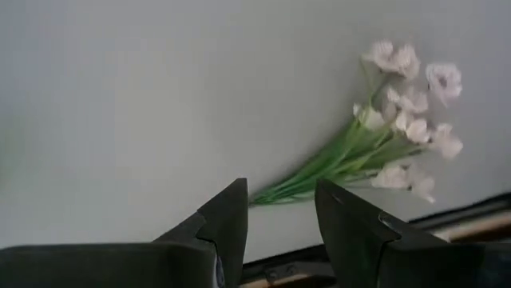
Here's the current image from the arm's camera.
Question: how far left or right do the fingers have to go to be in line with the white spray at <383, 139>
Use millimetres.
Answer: Right by 100 mm.

